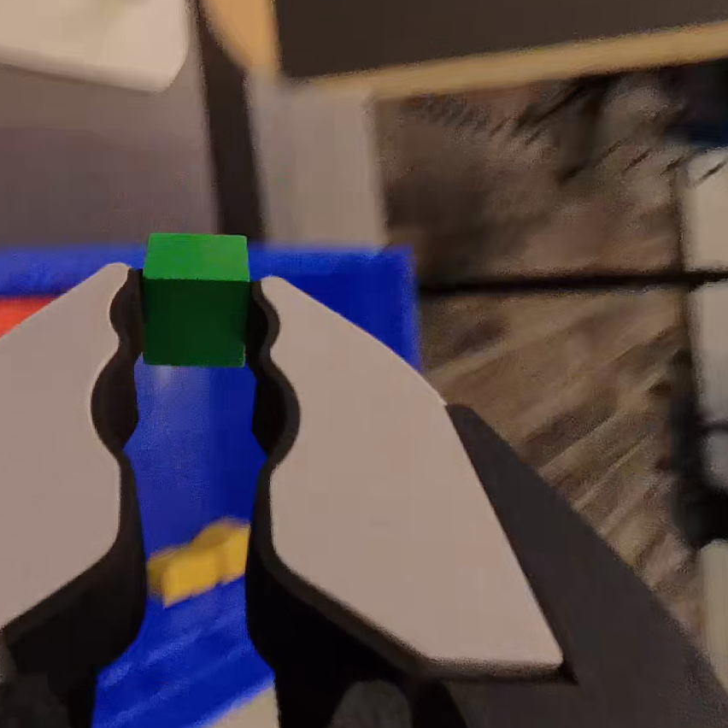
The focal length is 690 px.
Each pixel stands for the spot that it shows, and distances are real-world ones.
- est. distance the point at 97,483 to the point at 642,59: 25.6 centimeters.
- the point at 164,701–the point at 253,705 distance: 17.6 centimeters.
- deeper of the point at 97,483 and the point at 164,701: The point at 164,701.
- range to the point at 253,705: 47.9 centimeters.
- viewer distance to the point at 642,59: 26.6 centimeters.
